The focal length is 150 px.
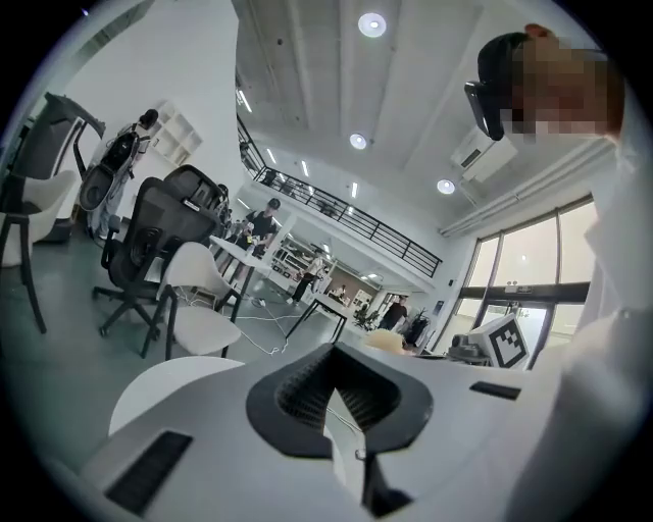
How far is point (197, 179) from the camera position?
574 millimetres

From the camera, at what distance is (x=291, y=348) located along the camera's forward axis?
185.0cm

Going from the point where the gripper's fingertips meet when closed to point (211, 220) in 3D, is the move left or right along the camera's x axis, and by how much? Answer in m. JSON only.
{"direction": "left", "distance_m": 0.705}

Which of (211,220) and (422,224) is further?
(422,224)

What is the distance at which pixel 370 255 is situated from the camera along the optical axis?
14.995 feet

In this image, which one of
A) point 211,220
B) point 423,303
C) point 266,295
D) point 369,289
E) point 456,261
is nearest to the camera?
point 211,220

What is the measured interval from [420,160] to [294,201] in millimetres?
4067

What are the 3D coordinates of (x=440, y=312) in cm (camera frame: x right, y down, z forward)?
(293.9, 125.9, 342.8)

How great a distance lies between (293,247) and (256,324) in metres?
3.405

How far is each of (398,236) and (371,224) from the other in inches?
37.46

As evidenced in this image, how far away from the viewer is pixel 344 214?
488.2 cm

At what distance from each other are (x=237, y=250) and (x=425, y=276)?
4.957 m

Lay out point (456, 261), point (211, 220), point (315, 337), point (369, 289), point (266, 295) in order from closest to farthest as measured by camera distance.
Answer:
point (211, 220)
point (315, 337)
point (266, 295)
point (456, 261)
point (369, 289)

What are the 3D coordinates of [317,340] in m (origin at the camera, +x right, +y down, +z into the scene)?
(-0.182, 1.338, 2.564)

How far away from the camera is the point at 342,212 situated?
16.001 feet

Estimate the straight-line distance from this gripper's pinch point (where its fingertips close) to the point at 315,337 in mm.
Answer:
2789

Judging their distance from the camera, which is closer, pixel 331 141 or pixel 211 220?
pixel 211 220

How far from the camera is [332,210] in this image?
4939mm

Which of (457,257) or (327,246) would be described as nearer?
(457,257)

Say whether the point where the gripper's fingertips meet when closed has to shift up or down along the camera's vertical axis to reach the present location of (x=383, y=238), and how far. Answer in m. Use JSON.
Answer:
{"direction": "up", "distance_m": 0.913}

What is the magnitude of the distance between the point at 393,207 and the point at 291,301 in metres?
4.201

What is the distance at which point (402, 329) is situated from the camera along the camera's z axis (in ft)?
13.218

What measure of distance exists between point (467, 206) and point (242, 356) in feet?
20.434

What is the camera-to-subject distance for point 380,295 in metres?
5.406

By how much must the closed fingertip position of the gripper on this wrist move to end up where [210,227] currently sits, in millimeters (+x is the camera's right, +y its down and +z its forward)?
(-740, -284, 703)

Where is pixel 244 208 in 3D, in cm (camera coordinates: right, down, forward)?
(-311.8, -209.7, 514.6)

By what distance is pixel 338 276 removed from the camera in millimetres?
5319
